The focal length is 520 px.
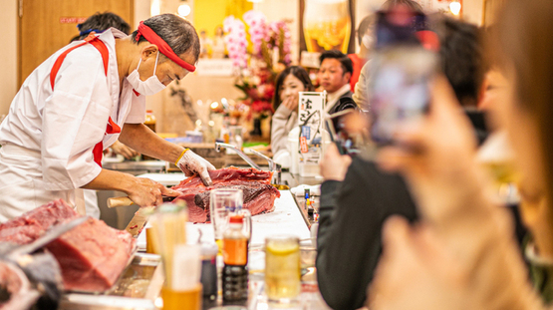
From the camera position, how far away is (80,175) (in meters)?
2.00

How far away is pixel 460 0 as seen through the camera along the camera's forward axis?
660cm

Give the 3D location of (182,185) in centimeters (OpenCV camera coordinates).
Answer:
(-45, 15, 249)

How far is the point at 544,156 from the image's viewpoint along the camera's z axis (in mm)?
626

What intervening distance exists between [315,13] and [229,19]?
141 cm

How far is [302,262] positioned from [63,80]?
3.93ft

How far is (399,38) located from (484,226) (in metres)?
0.23

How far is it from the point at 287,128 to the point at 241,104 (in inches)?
46.8

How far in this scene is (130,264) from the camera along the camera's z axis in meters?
1.41

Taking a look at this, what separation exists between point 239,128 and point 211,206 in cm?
298

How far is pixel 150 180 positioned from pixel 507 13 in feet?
5.67

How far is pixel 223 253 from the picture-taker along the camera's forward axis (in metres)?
1.26

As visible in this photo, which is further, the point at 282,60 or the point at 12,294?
the point at 282,60

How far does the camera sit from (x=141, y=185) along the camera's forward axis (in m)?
2.08

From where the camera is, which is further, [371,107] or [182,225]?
[182,225]

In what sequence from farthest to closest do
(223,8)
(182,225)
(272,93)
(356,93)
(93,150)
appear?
1. (223,8)
2. (272,93)
3. (356,93)
4. (93,150)
5. (182,225)

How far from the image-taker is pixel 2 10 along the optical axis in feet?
19.5

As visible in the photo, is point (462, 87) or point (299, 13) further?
point (299, 13)

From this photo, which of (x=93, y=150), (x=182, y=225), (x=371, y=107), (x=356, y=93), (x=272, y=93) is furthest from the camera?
(x=272, y=93)

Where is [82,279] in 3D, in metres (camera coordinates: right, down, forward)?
(-0.45, 0.29, 1.19)

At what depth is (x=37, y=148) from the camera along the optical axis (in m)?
2.20

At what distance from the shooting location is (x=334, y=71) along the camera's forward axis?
4.03 m

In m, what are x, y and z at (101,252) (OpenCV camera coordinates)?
(-0.43, 0.24, 1.26)
